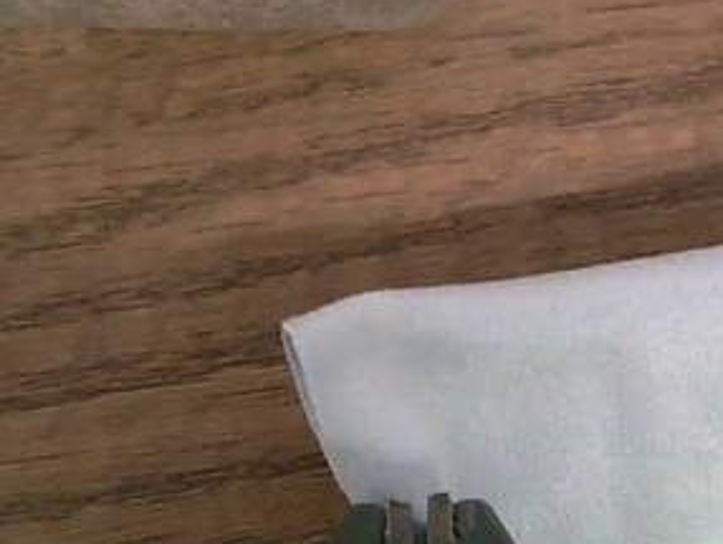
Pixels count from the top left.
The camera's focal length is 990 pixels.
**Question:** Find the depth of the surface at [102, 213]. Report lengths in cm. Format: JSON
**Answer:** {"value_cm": 12.0}

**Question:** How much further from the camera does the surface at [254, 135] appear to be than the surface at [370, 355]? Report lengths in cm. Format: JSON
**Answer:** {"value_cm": 2.2}

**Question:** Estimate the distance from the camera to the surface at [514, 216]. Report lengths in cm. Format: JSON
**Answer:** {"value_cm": 12.3}

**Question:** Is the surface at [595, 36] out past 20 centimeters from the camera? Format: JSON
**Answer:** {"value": false}

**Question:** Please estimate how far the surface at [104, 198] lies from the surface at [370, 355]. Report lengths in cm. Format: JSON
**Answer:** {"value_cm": 4.1}

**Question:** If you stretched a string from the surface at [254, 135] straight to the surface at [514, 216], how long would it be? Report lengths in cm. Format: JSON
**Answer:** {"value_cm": 3.4}

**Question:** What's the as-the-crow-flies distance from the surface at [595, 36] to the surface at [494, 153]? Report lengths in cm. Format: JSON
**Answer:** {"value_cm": 2.1}

